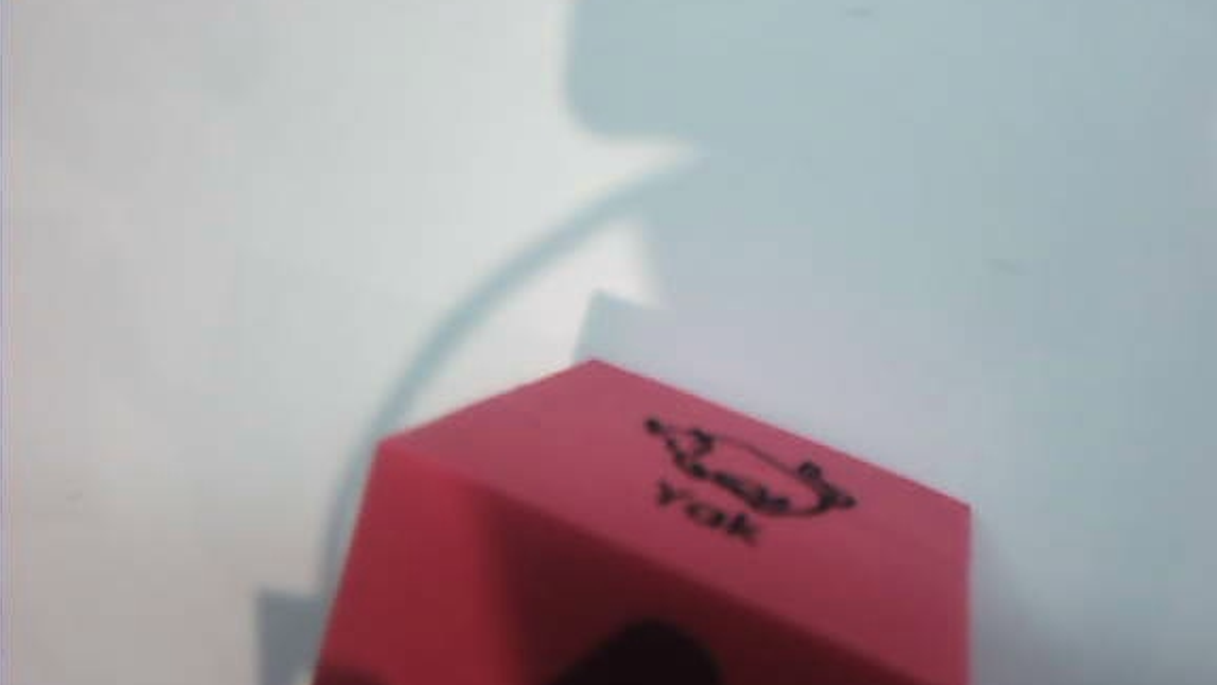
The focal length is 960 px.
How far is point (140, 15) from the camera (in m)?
0.140
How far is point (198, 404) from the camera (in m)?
0.148
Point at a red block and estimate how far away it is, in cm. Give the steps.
Position in the image: (645, 641)
Endpoints: (329, 624), (965, 624)
Size in the image = 965 - 329 = 636 px
Physical size: about 5.1 cm
Distance = focal length * physical size / size in the image = 960 * 5.1 / 636 = 7.7 cm
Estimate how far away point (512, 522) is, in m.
0.072
